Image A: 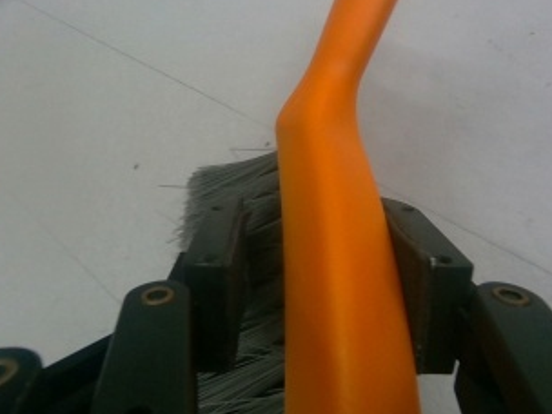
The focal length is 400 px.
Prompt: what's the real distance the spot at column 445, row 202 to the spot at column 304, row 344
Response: 9 centimetres

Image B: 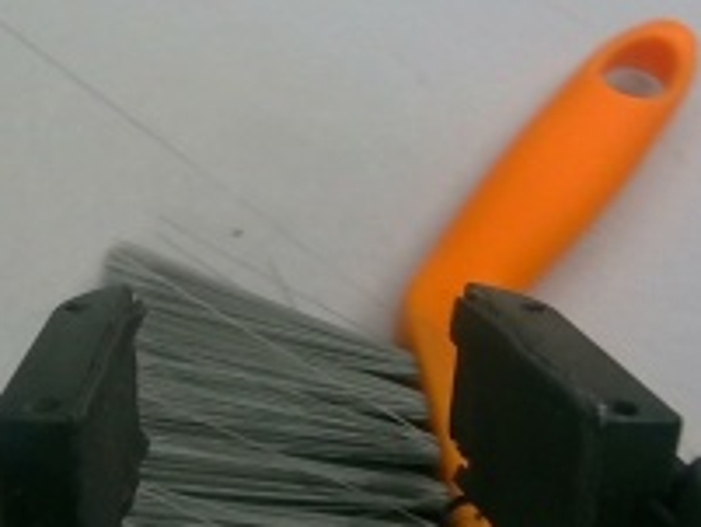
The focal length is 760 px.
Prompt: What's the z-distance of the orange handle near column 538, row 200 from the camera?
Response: 18 centimetres

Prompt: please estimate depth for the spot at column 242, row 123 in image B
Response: 19 centimetres

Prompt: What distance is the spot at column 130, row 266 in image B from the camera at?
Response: 16 centimetres

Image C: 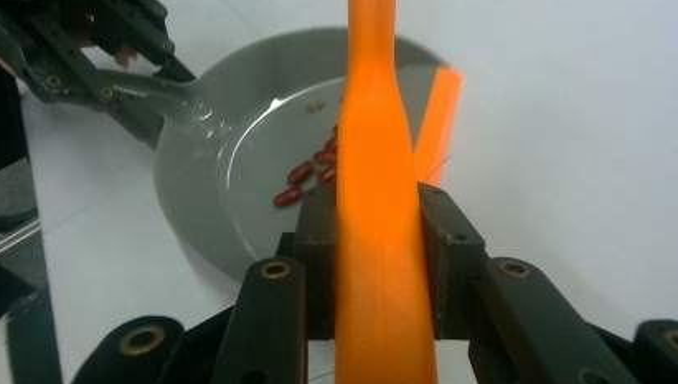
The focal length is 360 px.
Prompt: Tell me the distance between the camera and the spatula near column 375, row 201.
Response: 9 centimetres

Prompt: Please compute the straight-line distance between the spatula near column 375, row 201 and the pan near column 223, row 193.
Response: 15 centimetres

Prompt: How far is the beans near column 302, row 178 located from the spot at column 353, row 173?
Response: 12 centimetres

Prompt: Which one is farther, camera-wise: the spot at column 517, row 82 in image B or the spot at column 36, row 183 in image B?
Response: The spot at column 517, row 82 in image B

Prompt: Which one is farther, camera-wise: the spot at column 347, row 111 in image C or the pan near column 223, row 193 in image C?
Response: The pan near column 223, row 193 in image C

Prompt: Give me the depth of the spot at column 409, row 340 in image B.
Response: 16 centimetres

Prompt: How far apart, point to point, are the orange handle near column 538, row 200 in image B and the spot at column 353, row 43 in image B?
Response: 7 centimetres

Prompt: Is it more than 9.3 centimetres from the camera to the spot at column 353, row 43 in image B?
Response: Yes

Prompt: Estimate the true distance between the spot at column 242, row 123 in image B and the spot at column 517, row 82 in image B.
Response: 7 centimetres

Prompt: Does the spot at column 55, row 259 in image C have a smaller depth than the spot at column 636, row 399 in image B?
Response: No

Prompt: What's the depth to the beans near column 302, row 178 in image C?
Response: 21 centimetres

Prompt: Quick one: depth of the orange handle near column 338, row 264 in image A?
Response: 8 centimetres

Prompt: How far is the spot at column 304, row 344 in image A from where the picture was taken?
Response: 8 centimetres

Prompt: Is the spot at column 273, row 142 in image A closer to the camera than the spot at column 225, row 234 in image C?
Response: Yes

